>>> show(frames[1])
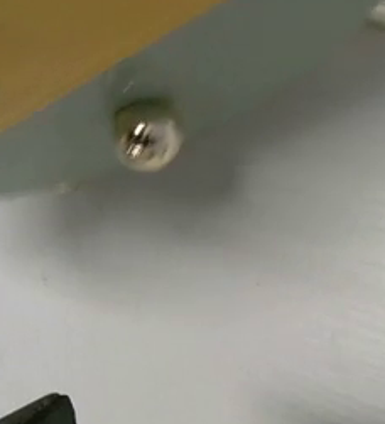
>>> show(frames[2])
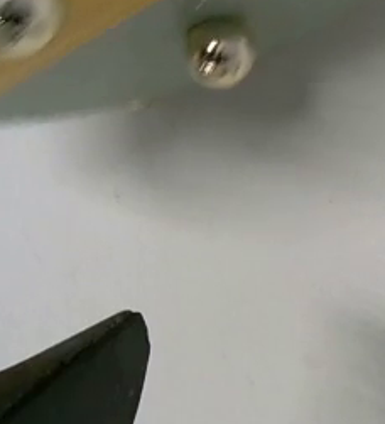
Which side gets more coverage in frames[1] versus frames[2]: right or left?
Right.
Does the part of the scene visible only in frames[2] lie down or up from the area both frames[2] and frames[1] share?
Down.
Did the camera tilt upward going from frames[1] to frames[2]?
No.
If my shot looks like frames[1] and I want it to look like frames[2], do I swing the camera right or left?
Left.
